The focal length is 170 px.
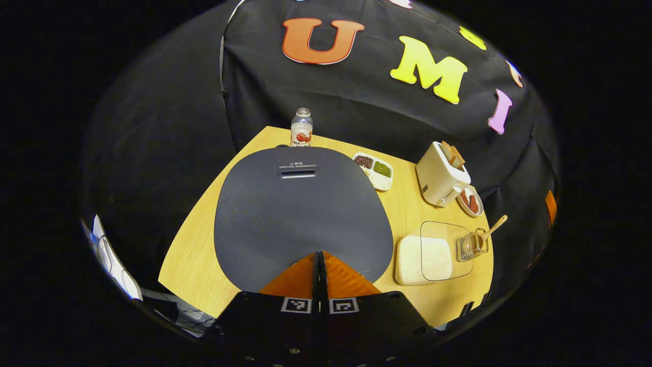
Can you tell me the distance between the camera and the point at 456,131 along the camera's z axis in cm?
52.9

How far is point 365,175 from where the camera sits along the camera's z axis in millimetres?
214

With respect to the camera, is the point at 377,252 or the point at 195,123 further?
the point at 195,123

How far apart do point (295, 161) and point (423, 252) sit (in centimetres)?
35.2

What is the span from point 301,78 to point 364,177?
1.812ft

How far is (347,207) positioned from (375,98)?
552mm

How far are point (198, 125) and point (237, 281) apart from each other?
709mm

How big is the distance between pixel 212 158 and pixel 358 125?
2.313 feet

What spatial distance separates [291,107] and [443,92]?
64.1 cm

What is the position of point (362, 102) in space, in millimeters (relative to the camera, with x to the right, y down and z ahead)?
(141, -362, 534)

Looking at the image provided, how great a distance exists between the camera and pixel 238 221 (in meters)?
0.147

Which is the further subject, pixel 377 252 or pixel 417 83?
pixel 417 83

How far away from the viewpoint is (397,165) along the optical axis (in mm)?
560

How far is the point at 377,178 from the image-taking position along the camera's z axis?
47.6 cm

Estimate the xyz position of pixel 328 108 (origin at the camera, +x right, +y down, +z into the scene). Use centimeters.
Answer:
(1.1, -34.3, 57.0)

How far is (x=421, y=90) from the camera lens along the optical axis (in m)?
0.448

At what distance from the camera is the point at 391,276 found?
27.7 centimetres

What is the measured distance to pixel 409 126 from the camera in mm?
569

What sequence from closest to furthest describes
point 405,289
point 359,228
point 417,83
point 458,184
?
point 359,228 → point 405,289 → point 458,184 → point 417,83

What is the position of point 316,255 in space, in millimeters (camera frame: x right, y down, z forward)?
(-8, 70, 131)

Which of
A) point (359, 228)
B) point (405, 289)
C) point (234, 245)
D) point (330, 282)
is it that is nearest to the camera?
point (330, 282)

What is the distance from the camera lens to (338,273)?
10.1cm

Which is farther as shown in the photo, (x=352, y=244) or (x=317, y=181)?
(x=317, y=181)
